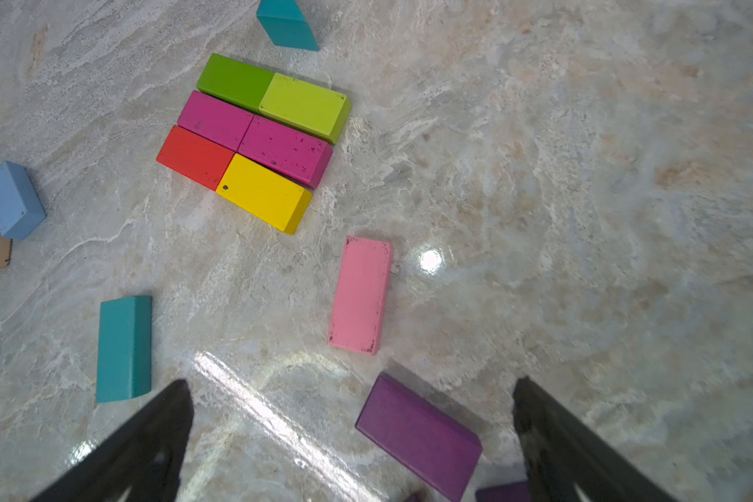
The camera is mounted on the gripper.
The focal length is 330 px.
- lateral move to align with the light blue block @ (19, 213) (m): 0.274 left
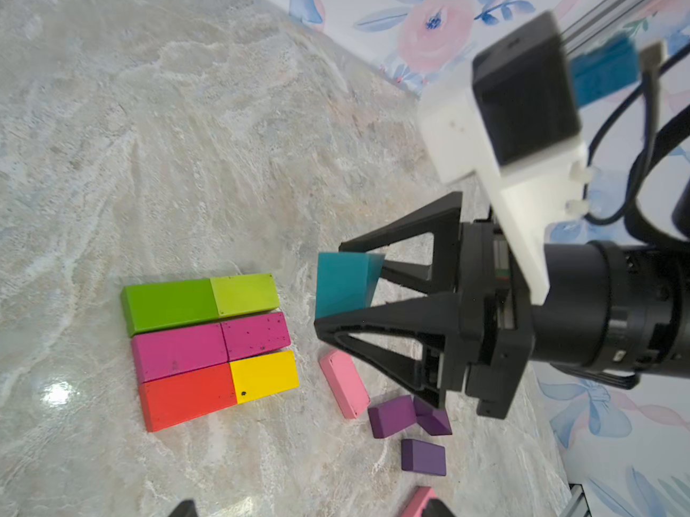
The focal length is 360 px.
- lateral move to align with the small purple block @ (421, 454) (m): 0.115 right
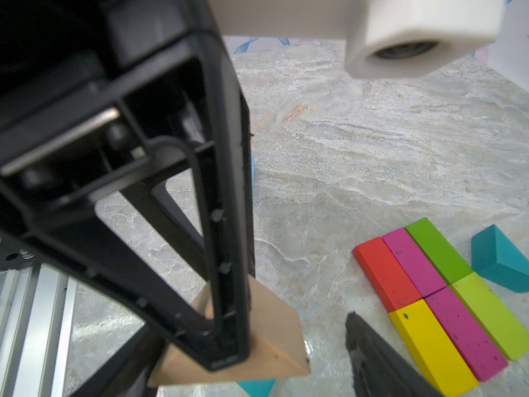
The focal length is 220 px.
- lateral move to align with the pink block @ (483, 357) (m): 0.179 right
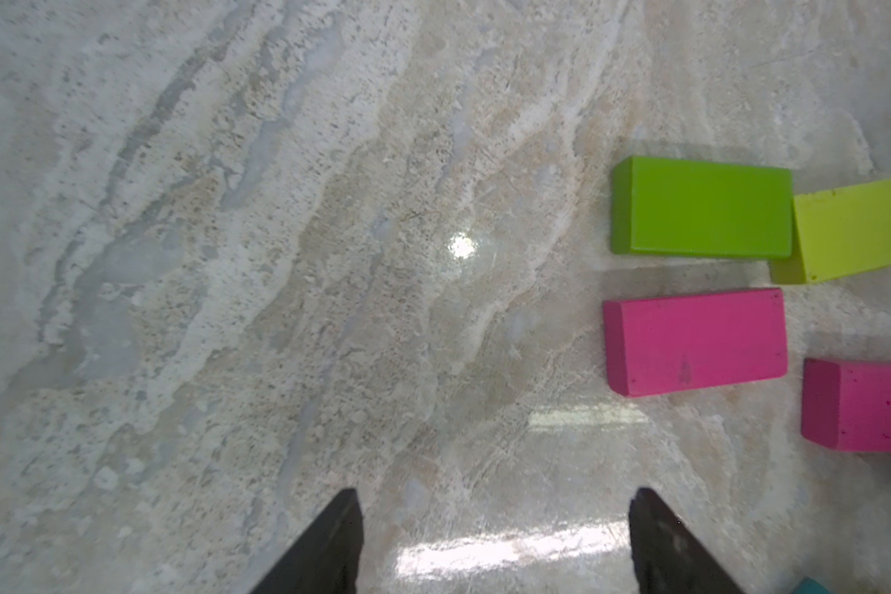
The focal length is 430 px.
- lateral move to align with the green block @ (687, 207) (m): 0.062 right
